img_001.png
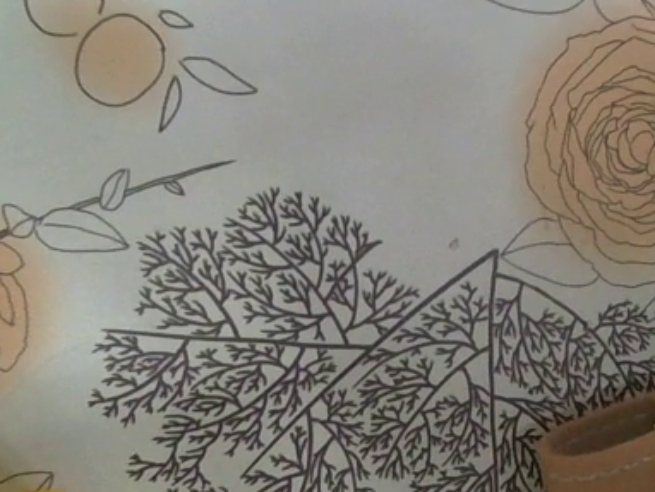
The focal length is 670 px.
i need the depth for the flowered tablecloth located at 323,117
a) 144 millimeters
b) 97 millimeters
b
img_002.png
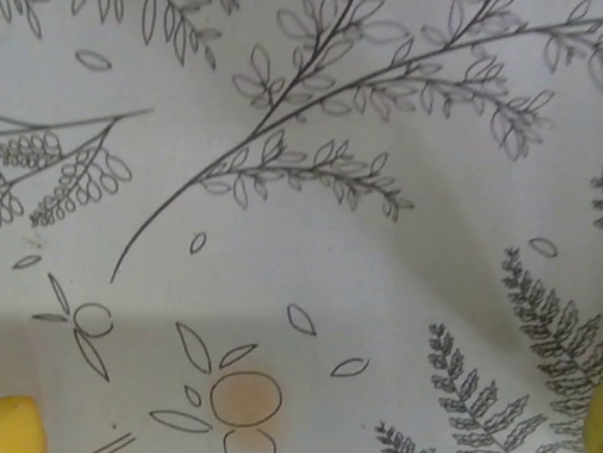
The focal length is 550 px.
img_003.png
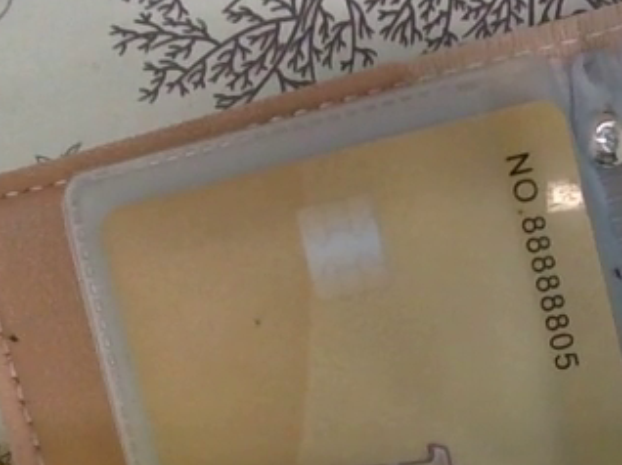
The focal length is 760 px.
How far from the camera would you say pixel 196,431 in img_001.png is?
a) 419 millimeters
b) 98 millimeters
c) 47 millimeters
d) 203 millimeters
b
